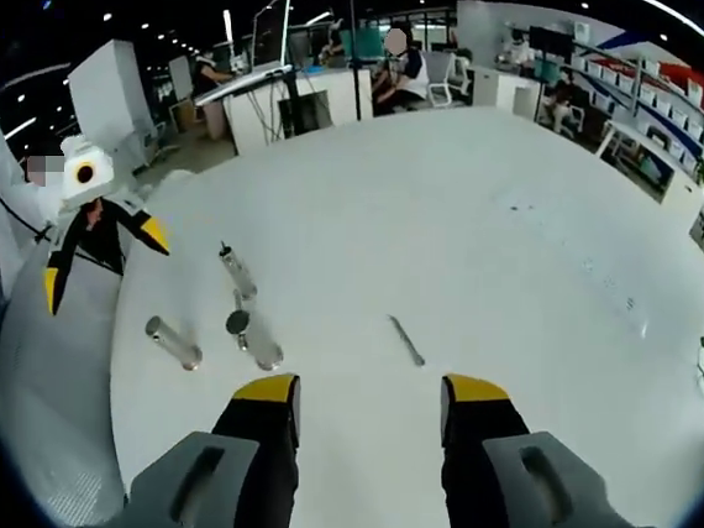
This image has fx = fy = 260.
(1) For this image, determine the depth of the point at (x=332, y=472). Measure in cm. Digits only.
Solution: 14.2
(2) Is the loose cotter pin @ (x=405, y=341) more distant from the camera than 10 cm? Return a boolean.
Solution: true
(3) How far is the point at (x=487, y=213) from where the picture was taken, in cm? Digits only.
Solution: 31.9
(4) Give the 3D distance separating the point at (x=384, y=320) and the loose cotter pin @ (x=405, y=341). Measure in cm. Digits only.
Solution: 2.8
